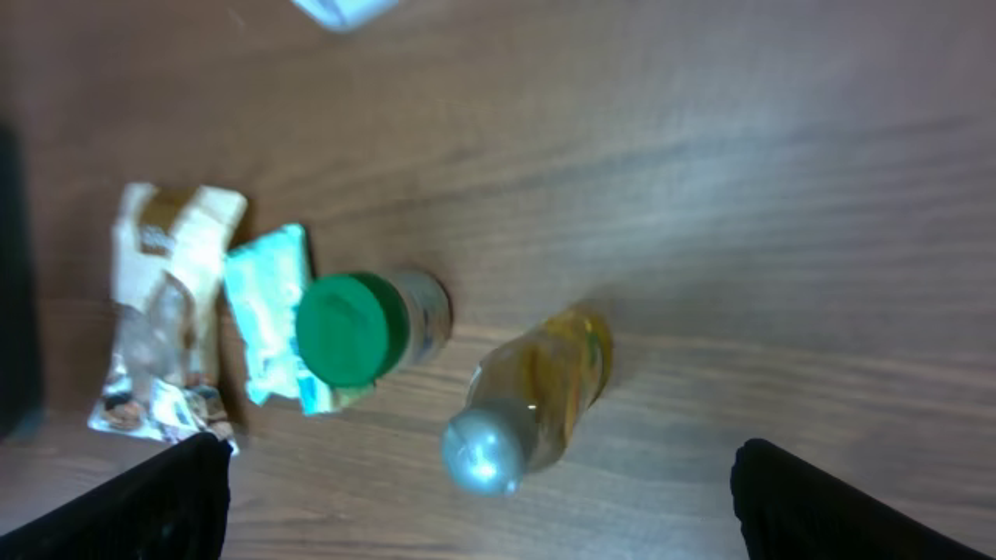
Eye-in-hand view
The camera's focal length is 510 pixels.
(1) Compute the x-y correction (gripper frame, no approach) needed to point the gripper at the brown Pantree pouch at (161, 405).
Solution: left: 10.9 in, down: 7.7 in
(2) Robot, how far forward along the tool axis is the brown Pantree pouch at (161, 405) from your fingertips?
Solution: 10.2 in
